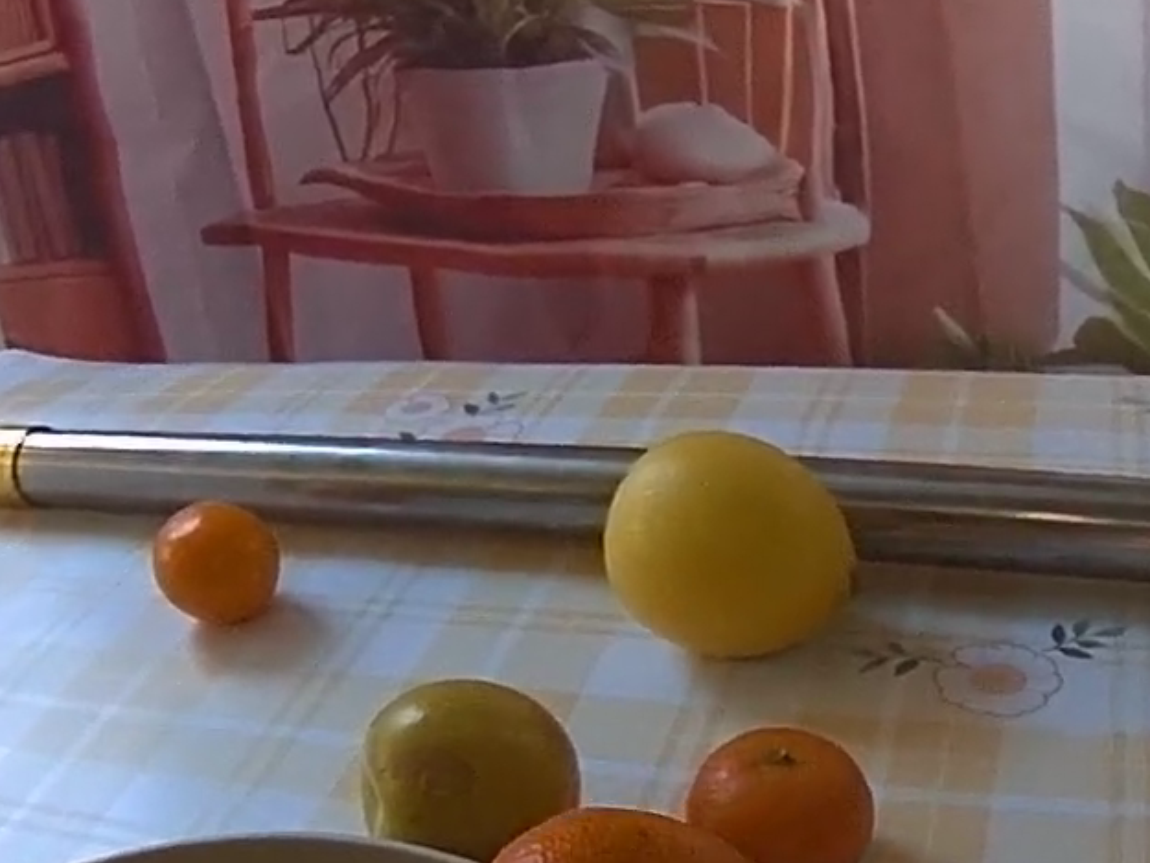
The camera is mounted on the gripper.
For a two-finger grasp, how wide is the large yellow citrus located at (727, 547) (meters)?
0.062 meters.
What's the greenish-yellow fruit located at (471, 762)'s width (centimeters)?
4.4 centimeters.
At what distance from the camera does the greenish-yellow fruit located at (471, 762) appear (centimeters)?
26.9 centimeters.
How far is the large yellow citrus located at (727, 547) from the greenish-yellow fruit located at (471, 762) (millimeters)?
89 millimeters.
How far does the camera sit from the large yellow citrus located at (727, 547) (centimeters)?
32.4 centimeters.
